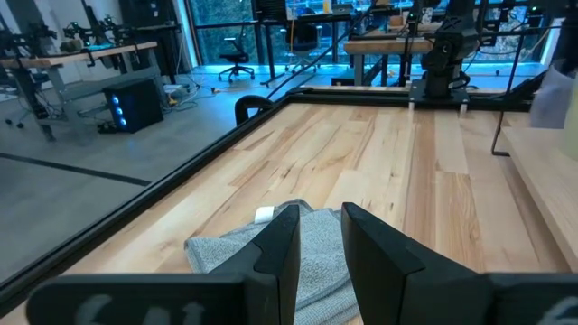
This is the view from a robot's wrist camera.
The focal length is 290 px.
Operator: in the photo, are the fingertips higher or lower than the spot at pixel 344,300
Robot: higher
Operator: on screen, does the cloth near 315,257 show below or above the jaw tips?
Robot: below
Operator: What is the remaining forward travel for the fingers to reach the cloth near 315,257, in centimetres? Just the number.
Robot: 12.6
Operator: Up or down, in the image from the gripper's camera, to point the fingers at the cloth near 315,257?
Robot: down
